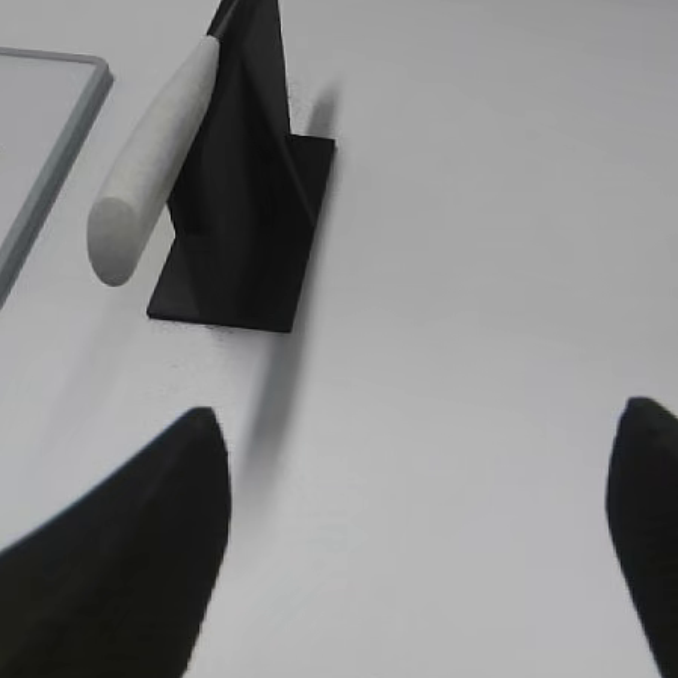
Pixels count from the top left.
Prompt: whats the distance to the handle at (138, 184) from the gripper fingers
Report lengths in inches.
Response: Approximately 7.4 in

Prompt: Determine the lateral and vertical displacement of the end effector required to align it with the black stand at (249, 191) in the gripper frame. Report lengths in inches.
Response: Left 3.5 in; down 1.4 in

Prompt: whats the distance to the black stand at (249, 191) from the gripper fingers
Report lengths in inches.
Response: Approximately 12.1 in

